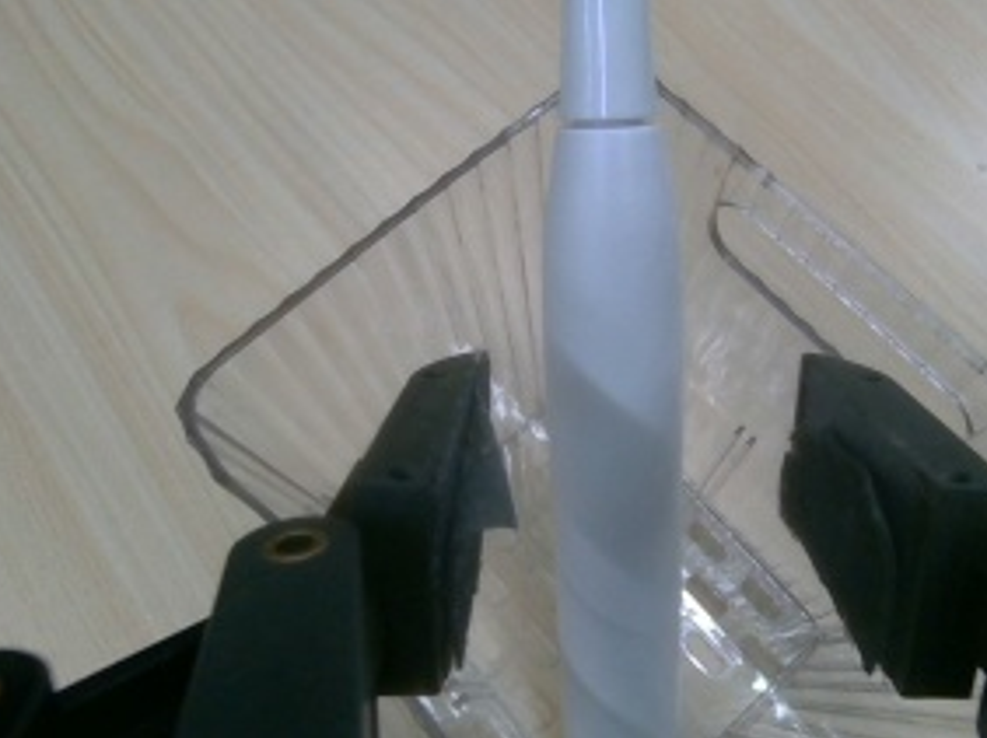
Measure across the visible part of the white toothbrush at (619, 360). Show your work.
Physical size ~ 2.1 cm
Edges: (547, 360), (680, 360)
Apparent size = 680 - 547 = 133 px
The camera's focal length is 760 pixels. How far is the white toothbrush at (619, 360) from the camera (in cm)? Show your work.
Depth = focal length * physical size / apparent size = 760 * 2.1 / 133 = 12.0 cm
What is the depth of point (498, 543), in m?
0.207
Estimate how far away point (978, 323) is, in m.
0.239
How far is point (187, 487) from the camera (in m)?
0.212
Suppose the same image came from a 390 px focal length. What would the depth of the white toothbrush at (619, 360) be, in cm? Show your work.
Depth = focal length * physical size / apparent size = 390 * 2.1 / 133 = 6.2 cm
